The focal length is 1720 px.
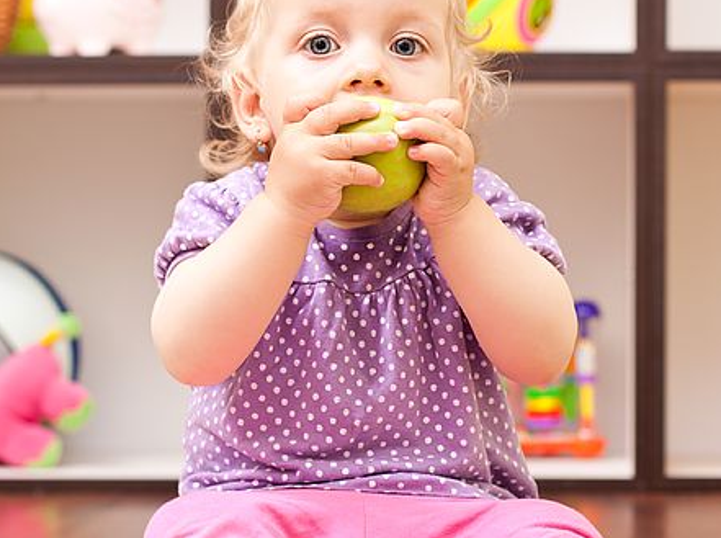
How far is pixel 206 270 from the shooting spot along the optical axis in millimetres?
1017

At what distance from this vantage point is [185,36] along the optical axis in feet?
7.86

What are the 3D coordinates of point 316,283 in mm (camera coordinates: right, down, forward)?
(-28, 10, 1114)

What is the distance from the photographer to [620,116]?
7.78 feet

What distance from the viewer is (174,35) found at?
7.87 feet

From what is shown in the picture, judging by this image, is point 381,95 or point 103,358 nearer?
point 381,95

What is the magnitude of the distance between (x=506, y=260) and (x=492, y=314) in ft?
0.12

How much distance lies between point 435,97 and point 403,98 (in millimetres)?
26

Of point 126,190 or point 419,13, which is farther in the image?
point 126,190

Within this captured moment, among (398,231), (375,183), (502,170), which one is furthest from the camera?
(502,170)

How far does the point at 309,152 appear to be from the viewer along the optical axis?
966mm

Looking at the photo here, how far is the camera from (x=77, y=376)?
7.60 feet

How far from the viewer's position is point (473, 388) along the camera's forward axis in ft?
3.69

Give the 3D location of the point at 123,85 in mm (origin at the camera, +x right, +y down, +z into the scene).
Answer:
(-279, -215, 2050)

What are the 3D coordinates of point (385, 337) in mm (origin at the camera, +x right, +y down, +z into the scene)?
(16, 44, 1101)

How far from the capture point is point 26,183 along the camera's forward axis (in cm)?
242

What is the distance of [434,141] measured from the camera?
3.20 ft

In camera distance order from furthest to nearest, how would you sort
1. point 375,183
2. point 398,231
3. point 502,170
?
point 502,170 → point 398,231 → point 375,183

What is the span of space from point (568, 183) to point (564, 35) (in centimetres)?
20

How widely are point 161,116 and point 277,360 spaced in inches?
53.7

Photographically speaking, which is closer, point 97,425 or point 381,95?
point 381,95

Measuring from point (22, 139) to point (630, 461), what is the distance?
38.4 inches

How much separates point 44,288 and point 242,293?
1.29 meters
